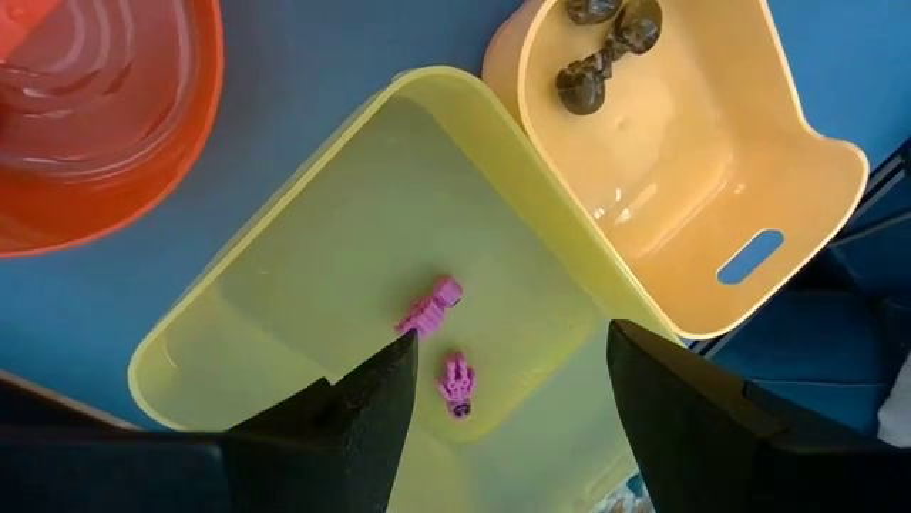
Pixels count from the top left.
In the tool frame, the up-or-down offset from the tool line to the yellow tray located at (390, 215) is 0.007 m up.
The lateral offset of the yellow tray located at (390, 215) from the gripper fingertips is 0.039 m to the left.
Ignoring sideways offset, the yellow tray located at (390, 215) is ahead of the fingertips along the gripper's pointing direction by 0.091 m.
